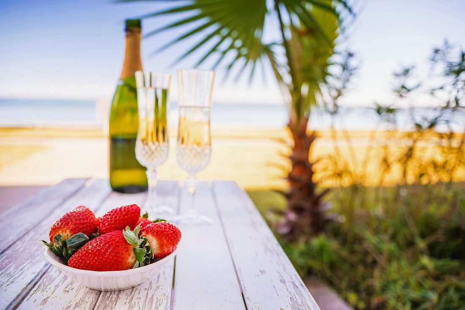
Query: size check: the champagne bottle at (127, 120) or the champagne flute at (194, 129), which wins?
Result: the champagne bottle
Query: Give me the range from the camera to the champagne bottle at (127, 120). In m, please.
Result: 0.784 metres
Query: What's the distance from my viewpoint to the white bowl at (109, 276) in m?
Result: 0.430 metres
